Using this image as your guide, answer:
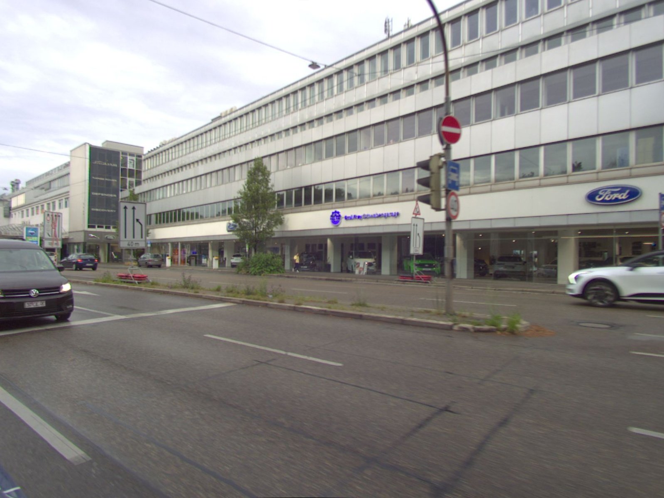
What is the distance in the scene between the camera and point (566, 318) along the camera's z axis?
9.35 meters

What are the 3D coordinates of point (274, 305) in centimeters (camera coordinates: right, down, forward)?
(-150, 142, 1071)

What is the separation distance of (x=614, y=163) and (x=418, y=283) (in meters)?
12.0

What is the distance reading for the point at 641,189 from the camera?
18770 mm

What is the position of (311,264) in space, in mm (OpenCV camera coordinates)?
(-1893, 1312, 36786)

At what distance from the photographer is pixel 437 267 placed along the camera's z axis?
93.2 feet

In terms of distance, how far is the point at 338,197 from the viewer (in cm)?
3790

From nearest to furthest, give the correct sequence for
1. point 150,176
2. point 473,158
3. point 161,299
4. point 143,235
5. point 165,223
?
point 161,299 → point 143,235 → point 473,158 → point 165,223 → point 150,176

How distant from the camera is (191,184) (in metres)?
50.4

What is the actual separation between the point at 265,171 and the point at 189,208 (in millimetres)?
18601

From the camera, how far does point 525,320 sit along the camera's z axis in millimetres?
7477

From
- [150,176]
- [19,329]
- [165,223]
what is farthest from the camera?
[150,176]

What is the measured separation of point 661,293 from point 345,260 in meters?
33.0

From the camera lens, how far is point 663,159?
18628 mm

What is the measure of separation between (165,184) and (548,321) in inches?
2141

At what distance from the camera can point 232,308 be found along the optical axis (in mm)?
10751

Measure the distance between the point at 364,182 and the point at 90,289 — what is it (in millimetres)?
21400

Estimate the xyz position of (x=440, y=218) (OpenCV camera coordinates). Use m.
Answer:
(6.56, -1.79, 25.69)

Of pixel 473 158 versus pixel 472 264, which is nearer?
pixel 473 158

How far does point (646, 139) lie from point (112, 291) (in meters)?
23.2

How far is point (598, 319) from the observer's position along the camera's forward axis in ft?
30.7

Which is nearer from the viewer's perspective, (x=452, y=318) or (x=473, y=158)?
(x=452, y=318)

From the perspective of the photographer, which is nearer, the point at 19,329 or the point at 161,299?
the point at 19,329
